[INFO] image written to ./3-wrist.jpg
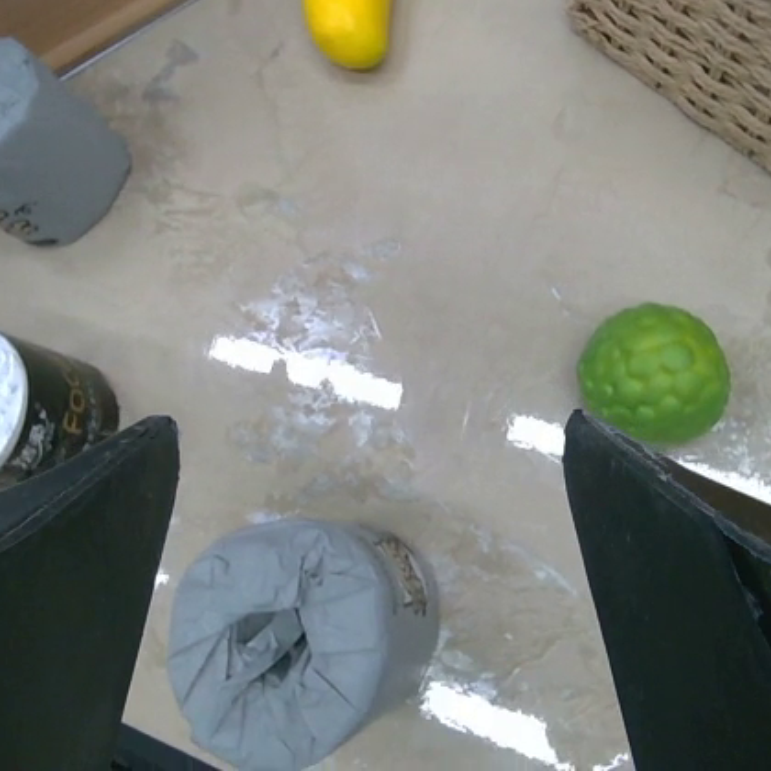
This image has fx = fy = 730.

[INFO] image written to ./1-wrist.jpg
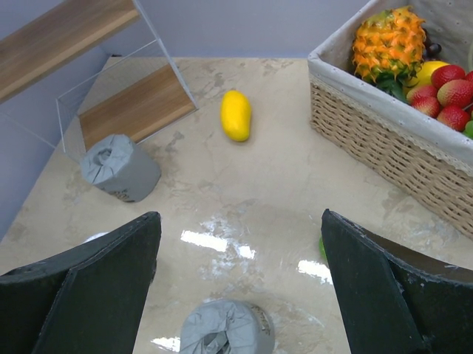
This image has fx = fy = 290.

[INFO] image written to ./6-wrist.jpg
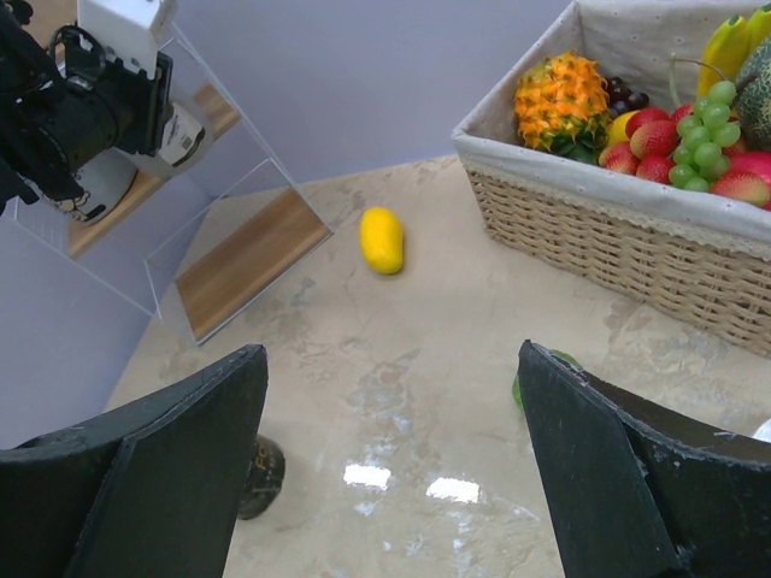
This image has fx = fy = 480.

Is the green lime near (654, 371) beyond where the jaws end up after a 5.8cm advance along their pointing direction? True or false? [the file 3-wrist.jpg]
true
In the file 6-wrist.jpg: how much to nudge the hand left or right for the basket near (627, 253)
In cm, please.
right 23.3cm
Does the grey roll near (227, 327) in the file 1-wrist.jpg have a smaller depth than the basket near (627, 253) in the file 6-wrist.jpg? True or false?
true
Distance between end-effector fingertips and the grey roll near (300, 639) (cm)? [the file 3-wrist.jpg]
approximately 21.0cm
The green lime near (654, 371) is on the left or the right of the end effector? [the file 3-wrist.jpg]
right
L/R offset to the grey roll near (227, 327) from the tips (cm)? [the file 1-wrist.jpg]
left 1.7cm
